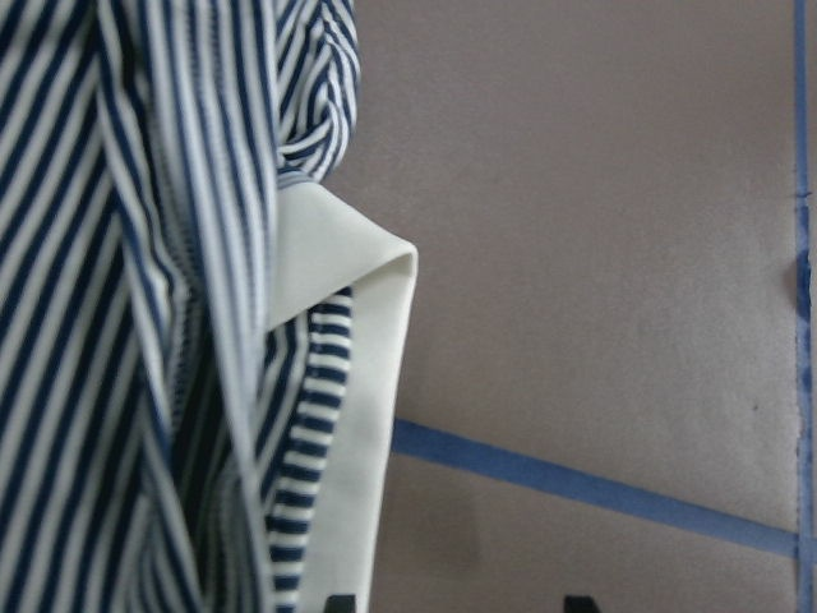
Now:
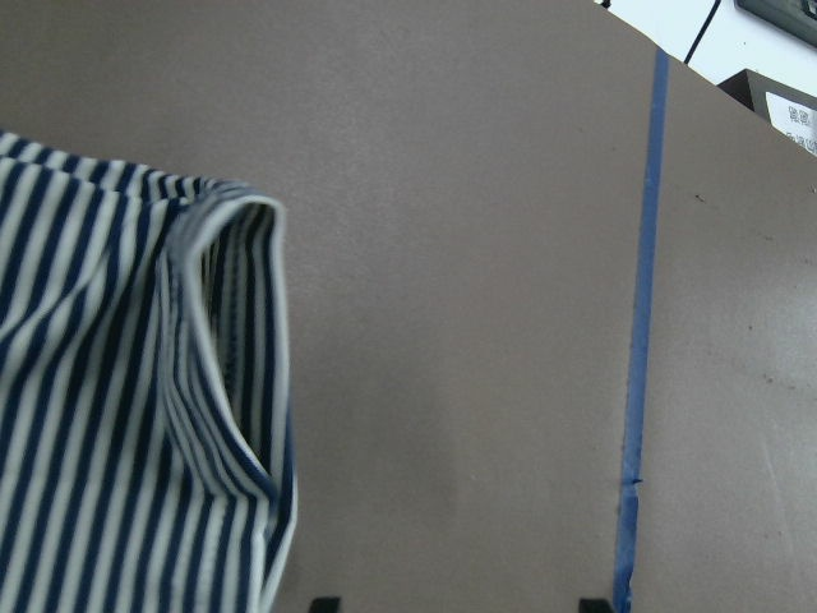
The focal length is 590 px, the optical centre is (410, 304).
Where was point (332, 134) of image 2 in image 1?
out of view
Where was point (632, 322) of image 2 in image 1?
[791, 91]
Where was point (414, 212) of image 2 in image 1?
out of view
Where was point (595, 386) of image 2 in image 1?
[771, 126]
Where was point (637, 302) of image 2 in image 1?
[793, 79]
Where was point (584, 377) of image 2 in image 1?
[762, 118]
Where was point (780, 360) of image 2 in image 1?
out of view
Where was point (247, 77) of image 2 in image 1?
out of view
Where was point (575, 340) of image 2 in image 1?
[754, 91]
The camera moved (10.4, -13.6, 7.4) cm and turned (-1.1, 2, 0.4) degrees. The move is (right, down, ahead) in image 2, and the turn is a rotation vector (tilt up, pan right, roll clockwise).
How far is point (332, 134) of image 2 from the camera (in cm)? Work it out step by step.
Same point in image 1: out of view, so can't triangulate
Depth ≈ 21.0 cm
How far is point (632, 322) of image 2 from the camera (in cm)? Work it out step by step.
Same point in image 1: (791, 91)
Lens distortion: small
With the camera's turn undone = (791, 91) rotated by (1.1, -2, -0.4) degrees = (764, 80)
Shift in y = 80 − 322 = -242 px
Pixels from centre = 80 − 304 = -224 px
Depth = (focal length × move down − pixels from centre × move ahead) ÷ shift = (590 × (-13.6) − (-224) × 7.4) ÷ (-242) = (-8024 − (-1657.6)) ÷ (-242) = -6366.4 ÷ (-242) = 26.3 cm
